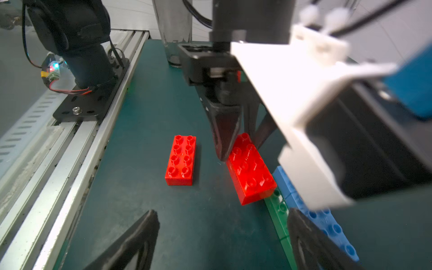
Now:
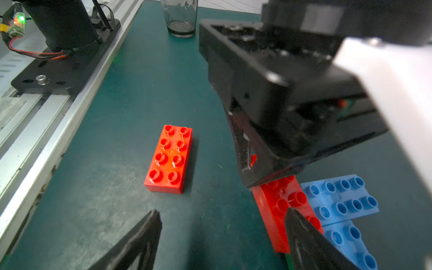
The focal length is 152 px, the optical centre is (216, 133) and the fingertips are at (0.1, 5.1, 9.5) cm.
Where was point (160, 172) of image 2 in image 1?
[176, 168]
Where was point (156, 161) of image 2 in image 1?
[172, 161]
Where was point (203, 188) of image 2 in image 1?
[208, 180]
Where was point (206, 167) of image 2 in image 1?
[208, 164]
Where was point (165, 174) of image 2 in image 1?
[179, 169]
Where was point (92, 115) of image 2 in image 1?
[117, 134]
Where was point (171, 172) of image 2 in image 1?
[184, 167]
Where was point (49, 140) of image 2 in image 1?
[86, 155]
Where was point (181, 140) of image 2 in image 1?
[188, 145]
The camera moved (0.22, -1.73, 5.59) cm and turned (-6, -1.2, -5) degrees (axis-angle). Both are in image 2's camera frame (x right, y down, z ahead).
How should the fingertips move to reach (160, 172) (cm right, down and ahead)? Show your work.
Match in image 1: (176, 168)
Lens distortion: small
With the camera's turn undone = (176, 168) rotated by (6, 1.2, 5) degrees = (178, 148)
Shift in y = 148 − 172 = -24 px
Pixels from centre = 148 − 133 = 15 px
Depth = (focal length × move down − pixels from centre × move ahead) ÷ shift = (152 × (-1.73) − 15 × 5.59) ÷ (-24) = (-262.96 − 83.85) ÷ (-24) = -346.81 ÷ (-24) = 14.5 cm
Right of the camera ≈ -5.4 cm
Down from the camera ≈ 3.4 cm
From the fingertips = (right, down, depth) − fingertips = (-5.4, 3.4, 14.5) − (0.1, 5.1, 9.5) = (-5.5, -1.7, 5.0) cm
Between the fingers? no
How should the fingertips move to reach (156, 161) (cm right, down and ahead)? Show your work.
Match in image 1: (172, 161)
Lens distortion: small
With the camera's turn undone = (172, 161) rotated by (6, 1.2, 5) degrees = (174, 141)
Shift in y = 141 − 161 = -20 px
Pixels from centre = 141 − 133 = 8 px
Depth = (focal length × move down − pixels from centre × move ahead) ÷ shift = (152 × (-1.73) − 8 × 5.59) ÷ (-20) = (-262.96 − 44.72) ÷ (-20) = -307.68 ÷ (-20) = 15.4 cm
Right of the camera ≈ -6.2 cm
Down from the camera ≈ 2.6 cm
From the fingertips = (right, down, depth) − fingertips = (-6.2, 2.6, 15.4) − (0.1, 5.1, 9.5) = (-6.3, -2.5, 5.9) cm
Between the fingers? no
